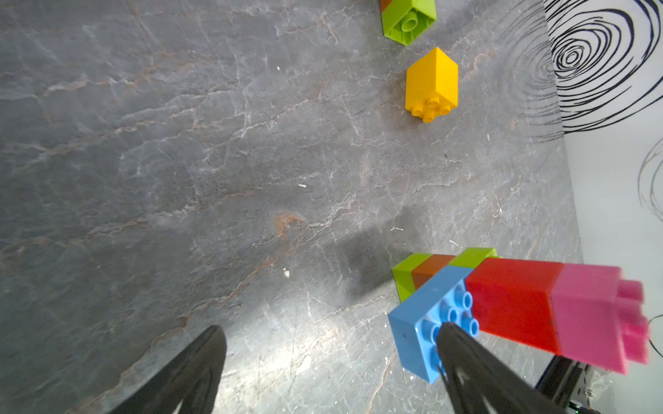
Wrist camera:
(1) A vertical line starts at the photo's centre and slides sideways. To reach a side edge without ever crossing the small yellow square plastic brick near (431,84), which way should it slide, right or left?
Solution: Left
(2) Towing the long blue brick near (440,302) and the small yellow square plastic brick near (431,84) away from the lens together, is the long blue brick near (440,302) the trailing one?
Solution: Yes
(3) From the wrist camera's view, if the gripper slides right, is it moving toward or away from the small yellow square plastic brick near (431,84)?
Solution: Toward
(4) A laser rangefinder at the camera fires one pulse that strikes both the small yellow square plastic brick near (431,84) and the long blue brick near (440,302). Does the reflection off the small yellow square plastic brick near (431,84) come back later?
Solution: Yes
